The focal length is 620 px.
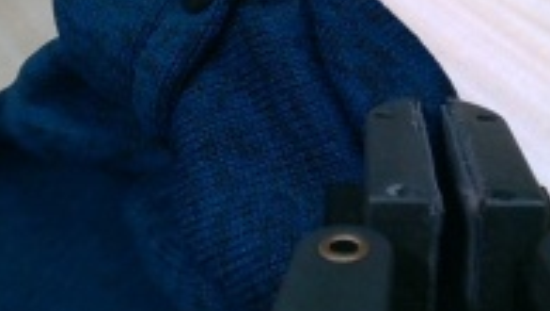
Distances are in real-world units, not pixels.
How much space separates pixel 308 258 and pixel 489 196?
0.02 metres

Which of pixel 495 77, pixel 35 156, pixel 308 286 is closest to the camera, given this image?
pixel 308 286

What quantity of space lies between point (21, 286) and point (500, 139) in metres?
0.18

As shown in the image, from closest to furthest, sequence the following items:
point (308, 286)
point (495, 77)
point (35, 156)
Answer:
1. point (308, 286)
2. point (495, 77)
3. point (35, 156)

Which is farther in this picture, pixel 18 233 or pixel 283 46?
pixel 18 233

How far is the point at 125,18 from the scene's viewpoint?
0.12m

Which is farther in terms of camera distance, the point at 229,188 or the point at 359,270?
the point at 229,188

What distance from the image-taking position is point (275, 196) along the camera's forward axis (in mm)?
97

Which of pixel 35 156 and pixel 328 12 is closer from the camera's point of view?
pixel 328 12

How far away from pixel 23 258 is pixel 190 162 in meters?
0.14

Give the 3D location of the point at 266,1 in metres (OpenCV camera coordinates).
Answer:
(-0.001, -0.026, 0.105)

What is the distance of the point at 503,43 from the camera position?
0.756ft

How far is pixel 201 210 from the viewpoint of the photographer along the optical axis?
0.10 m

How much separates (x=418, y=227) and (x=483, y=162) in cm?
1.4

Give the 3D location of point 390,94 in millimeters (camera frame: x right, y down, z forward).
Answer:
(20, -11, 104)

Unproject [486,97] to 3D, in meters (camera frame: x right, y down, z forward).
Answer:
(0.078, -0.021, 0.219)

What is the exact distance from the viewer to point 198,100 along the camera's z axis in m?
0.10

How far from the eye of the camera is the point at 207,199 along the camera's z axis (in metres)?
0.10

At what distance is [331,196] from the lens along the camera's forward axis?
83 mm

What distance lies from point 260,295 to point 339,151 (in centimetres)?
2.5

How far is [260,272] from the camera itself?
9.6 cm

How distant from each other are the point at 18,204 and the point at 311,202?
0.547ft

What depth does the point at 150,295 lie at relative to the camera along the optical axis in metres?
0.20
